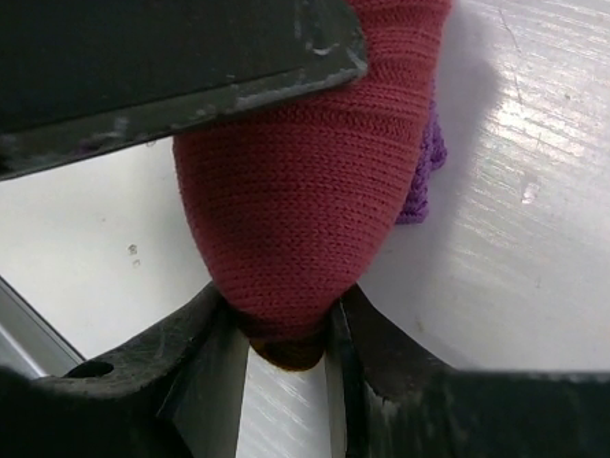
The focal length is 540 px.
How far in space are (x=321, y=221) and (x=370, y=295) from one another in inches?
2.07

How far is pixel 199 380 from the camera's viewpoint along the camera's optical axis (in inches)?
3.26

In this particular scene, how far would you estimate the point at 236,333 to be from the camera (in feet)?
0.389

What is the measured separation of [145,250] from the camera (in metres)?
0.185

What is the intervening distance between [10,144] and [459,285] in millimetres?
111

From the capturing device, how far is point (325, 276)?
0.339ft

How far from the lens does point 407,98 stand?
0.102 m

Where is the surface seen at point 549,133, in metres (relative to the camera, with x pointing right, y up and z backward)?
(0.058, 0.023, -0.126)

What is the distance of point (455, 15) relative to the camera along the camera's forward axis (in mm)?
138

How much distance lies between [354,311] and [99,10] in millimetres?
68

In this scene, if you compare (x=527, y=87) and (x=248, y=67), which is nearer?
(x=248, y=67)

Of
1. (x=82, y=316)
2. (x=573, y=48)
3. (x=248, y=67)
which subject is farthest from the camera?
(x=82, y=316)

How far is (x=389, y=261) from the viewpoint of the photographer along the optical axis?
0.144 metres

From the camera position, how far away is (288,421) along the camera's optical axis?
0.157m

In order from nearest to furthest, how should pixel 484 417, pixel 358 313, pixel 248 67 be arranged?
pixel 484 417 → pixel 248 67 → pixel 358 313

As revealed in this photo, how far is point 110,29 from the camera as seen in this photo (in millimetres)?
62

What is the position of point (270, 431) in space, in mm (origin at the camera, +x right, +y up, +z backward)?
(-10, -59, -159)

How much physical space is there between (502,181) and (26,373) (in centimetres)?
18.4

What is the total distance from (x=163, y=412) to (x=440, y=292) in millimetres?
89

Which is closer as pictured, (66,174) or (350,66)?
(350,66)

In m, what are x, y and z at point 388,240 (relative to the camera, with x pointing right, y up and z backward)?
(0.022, -0.003, -0.144)

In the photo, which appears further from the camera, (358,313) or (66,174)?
(66,174)
